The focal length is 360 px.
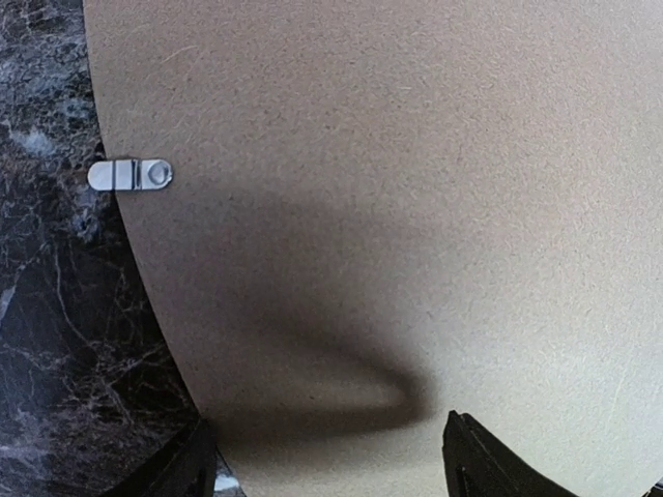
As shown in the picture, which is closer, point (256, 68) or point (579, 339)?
point (256, 68)

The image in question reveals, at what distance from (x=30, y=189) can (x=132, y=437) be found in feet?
0.25

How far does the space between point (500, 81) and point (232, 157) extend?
0.10 m

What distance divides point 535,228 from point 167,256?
4.91 inches

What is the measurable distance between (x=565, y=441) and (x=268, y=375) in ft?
0.52

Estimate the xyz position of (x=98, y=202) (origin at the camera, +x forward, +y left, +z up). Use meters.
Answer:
(0.081, 0.059, 0.013)

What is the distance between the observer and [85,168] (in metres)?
0.08

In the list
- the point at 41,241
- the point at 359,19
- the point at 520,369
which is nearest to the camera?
the point at 41,241

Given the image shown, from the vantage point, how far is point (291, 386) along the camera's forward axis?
0.324ft

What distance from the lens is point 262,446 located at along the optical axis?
9.9 centimetres

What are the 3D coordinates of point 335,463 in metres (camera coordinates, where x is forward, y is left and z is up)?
(0.104, -0.004, -0.071)

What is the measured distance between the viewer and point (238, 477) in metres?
0.10

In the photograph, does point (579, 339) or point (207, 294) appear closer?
point (207, 294)

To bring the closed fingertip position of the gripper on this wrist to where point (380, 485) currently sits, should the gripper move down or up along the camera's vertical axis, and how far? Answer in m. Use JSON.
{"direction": "down", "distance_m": 0.032}

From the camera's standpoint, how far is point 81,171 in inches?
3.09

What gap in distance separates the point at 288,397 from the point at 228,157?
0.07 meters

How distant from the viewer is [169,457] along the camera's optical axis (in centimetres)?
6.9

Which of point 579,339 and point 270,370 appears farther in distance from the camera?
point 579,339

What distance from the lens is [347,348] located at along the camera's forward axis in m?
0.10

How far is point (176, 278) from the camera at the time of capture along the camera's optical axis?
89mm

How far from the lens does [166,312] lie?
8.9 cm

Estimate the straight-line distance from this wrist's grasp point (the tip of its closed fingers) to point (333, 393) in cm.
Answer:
1.4

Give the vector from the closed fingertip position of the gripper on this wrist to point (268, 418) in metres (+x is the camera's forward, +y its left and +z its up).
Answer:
(0.006, 0.019, 0.003)

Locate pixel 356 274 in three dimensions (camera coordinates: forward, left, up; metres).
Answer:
(0.100, -0.010, -0.007)

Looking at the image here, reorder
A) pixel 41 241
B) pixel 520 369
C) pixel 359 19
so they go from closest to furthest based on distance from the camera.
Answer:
pixel 41 241 < pixel 359 19 < pixel 520 369

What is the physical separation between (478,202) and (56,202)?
12.7cm

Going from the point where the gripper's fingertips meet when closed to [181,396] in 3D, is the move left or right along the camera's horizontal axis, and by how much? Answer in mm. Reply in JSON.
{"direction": "left", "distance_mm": 43}
